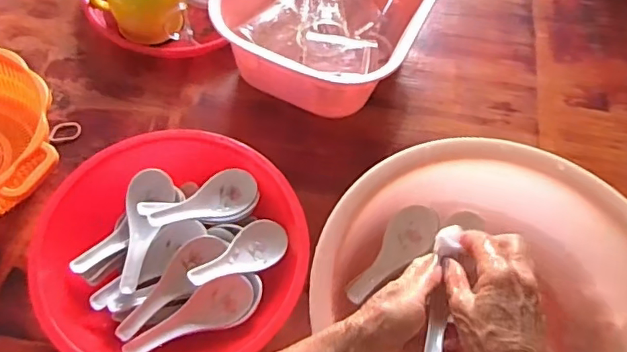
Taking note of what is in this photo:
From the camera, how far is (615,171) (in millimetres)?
659

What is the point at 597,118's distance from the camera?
2.298 feet

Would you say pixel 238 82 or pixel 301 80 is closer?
pixel 301 80

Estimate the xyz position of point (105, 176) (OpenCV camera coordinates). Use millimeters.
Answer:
(-208, 0, 522)

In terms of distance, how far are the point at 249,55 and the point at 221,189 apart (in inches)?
6.90

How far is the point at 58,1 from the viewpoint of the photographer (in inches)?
29.14

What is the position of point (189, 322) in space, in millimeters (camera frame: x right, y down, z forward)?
(-118, 138, 501)

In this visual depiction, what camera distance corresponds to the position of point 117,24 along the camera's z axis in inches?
27.57

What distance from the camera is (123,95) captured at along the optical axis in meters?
0.667

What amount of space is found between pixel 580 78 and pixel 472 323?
0.485 meters

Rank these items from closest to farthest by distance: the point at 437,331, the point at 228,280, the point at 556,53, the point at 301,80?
1. the point at 437,331
2. the point at 228,280
3. the point at 301,80
4. the point at 556,53

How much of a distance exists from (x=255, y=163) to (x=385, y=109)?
0.230 metres

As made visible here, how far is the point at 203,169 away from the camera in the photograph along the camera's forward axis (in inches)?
22.07

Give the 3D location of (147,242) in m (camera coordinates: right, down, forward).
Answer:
(-0.165, 0.065, 0.520)

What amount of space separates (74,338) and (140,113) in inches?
11.44

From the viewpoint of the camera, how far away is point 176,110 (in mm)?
664

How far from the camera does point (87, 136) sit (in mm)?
632

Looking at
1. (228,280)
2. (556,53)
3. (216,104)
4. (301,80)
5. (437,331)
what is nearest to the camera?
(437,331)

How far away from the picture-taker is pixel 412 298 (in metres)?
0.421

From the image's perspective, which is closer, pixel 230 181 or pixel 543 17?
pixel 230 181

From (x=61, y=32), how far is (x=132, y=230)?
354mm

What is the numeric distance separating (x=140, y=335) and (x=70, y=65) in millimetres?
392

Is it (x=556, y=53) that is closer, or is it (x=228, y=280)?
(x=228, y=280)
